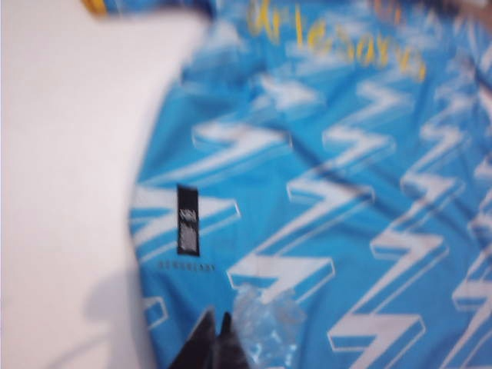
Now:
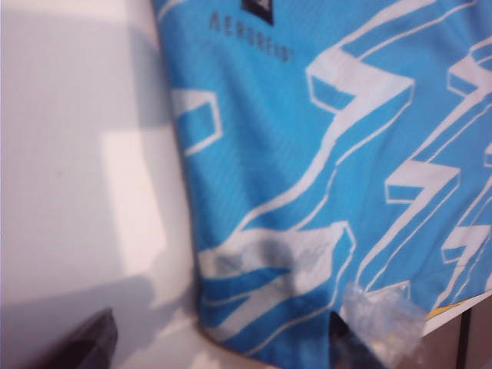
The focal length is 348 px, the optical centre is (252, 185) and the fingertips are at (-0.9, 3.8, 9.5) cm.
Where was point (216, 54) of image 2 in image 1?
[161, 278]
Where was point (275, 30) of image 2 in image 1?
[201, 258]
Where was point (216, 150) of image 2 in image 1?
[164, 325]
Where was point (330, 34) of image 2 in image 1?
[245, 248]
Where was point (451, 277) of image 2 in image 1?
out of view
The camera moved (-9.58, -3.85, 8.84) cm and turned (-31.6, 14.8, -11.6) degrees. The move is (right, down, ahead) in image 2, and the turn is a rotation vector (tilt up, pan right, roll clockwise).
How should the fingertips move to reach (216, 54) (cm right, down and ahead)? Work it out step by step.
Same point in image 1: (161, 278)
Lens distortion: small
With the camera's turn undone = (161, 278) rotated by (31.6, -14.8, 11.6) degrees = (52, 46)
Disparity in x = 52 - 216 = -164 px
Pixels from centre = 52 - 252 = -200 px
Depth = (focal length * move right - pixels from centre * move ahead) / disparity = (348 * (-9.58) - (-200) * 8.84) / (-164) = (-3333.84 - (-1768)) / (-164) = -1565.84 / (-164) = 9.5 cm
Right of the camera = (x - centre x) * depth / focal length = (216 - 252) * 9.5 / 348 = -1.0 cm
Down from the camera = (y - centre y) * depth / focal length = (54 - 185) * 9.5 / 348 = -3.6 cm
Offset = (right, down, depth) - fingertips = (-1.0, -3.6, 9.5) - (-0.9, 3.8, 9.5) = (-0.1, -7.4, 0.0) cm
Would the fingertips close on that exact spot? no
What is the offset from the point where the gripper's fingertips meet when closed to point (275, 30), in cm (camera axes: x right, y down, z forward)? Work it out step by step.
Same point in image 1: (201, 258)
Lens distortion: small
With the camera's turn undone = (201, 258) rotated by (31.6, -14.8, 11.6) degrees = (102, 34)
Disparity in x = 102 - 275 = -173 px
Pixels from centre = 102 - 252 = -150 px
Depth = (focal length * move right - pixels from centre * move ahead) / disparity = (348 * (-9.58) - (-150) * 8.84) / (-173) = (-3333.84 - (-1326)) / (-173) = -2007.84 / (-173) = 11.6 cm
Right of the camera = (x - centre x) * depth / focal length = (275 - 252) * 11.6 / 348 = 0.8 cm
Down from the camera = (y - centre y) * depth / focal length = (30 - 185) * 11.6 / 348 = -5.2 cm
Offset = (right, down, depth) - fingertips = (0.8, -5.2, 11.6) - (-0.9, 3.8, 9.5) = (1.7, -9.0, 2.1) cm
Would the fingertips close on that exact spot? no
